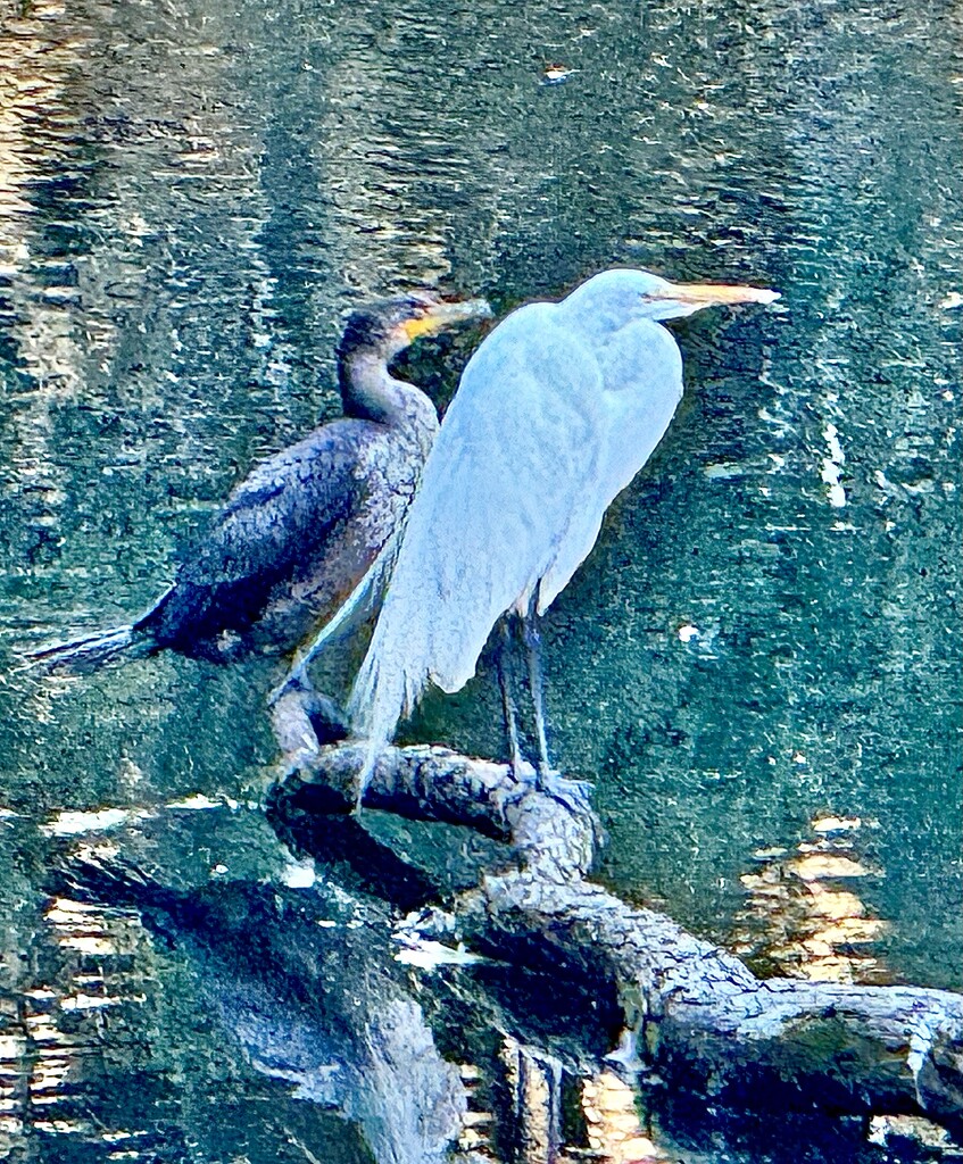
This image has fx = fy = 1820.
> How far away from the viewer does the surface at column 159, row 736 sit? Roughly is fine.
Depth: 6 ft.
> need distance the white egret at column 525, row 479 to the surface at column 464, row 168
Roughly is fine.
My estimate is 1 ft.
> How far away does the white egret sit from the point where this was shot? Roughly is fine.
I'd estimate 6 ft.
